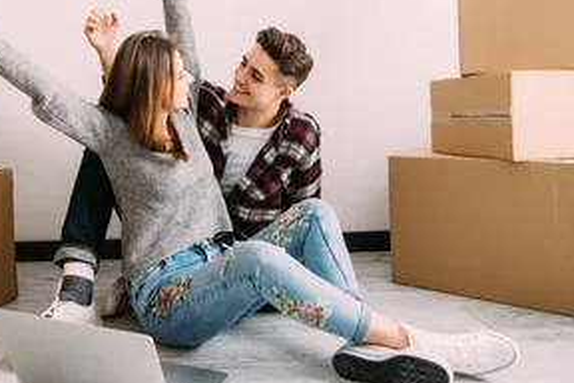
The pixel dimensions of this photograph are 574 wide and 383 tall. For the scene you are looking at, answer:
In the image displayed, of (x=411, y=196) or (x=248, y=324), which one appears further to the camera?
(x=411, y=196)

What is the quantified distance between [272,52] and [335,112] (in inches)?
22.3

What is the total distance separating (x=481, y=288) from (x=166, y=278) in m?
0.84

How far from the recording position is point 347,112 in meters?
1.93

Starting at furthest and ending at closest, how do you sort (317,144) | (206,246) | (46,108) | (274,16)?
(274,16), (317,144), (206,246), (46,108)

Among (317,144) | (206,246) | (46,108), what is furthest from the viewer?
(317,144)

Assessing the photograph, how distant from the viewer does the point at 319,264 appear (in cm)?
125

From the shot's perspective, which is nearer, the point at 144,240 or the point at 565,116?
the point at 144,240

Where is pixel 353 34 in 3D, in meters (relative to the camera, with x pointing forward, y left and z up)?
(1.89, -0.21, 0.51)

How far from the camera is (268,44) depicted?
4.59ft

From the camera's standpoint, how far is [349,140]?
1955mm

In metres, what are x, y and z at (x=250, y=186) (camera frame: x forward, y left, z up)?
(1.47, 0.10, 0.02)

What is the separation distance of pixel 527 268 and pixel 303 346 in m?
0.59

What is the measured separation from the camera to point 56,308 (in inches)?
48.2

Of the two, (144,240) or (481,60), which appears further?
(481,60)

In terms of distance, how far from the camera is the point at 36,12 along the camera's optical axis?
1.67m

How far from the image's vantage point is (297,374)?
116cm

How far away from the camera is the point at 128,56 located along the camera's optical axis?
3.68 ft

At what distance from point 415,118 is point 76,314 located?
1.25 meters

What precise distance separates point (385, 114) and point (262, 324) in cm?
87

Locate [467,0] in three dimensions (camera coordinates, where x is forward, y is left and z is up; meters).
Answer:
(1.52, -0.45, 0.49)

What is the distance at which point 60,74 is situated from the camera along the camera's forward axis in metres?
1.72

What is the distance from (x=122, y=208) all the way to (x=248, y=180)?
0.36 m
